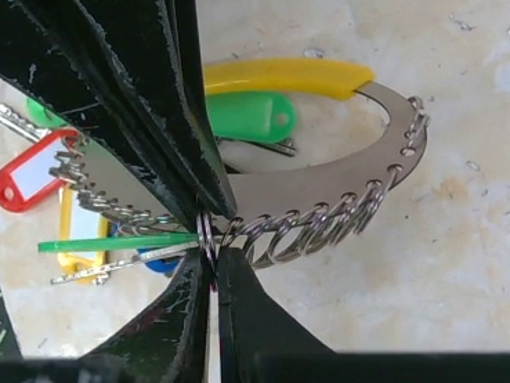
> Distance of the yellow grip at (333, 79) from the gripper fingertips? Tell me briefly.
11.2 cm, roughly.
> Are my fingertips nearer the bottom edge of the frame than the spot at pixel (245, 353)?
No.
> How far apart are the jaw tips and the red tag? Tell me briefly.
Distance is 12.9 cm.
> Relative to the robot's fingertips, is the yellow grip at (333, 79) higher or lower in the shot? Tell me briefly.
In the shot, the yellow grip at (333, 79) appears higher than the robot's fingertips.
